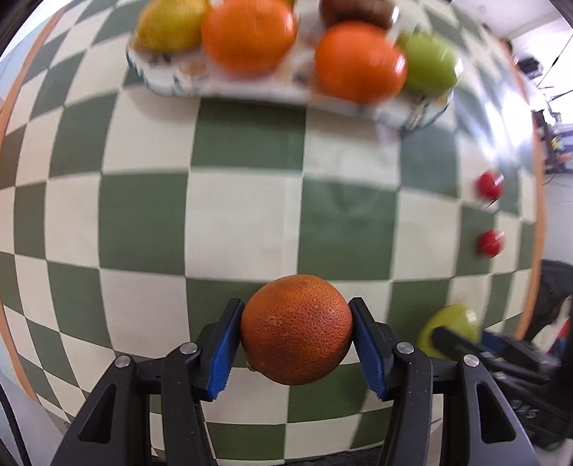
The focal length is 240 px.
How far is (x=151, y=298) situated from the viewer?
0.16 metres

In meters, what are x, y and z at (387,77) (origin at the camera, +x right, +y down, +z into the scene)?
(0.066, -0.104, 0.120)

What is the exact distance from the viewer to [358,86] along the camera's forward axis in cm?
12.5

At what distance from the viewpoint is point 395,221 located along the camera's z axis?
18.4 cm

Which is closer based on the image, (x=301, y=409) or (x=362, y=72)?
(x=362, y=72)

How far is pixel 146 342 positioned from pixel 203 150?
0.547ft

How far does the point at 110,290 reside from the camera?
0.507ft

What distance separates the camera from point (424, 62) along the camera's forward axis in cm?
12.1

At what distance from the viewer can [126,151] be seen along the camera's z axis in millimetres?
150

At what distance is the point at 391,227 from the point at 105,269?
0.24 meters

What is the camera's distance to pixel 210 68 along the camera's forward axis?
0.467 ft

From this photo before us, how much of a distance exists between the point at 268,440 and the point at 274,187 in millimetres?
264

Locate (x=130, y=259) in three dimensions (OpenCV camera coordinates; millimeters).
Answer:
(-125, 20, 156)

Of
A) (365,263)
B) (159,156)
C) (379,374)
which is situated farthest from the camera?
(365,263)

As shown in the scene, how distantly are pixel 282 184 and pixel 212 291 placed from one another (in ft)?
0.31

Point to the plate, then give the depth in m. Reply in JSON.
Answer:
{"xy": [170, 88], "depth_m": 0.128}

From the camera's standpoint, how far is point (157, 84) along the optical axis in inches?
4.88

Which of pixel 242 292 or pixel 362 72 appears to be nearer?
pixel 362 72
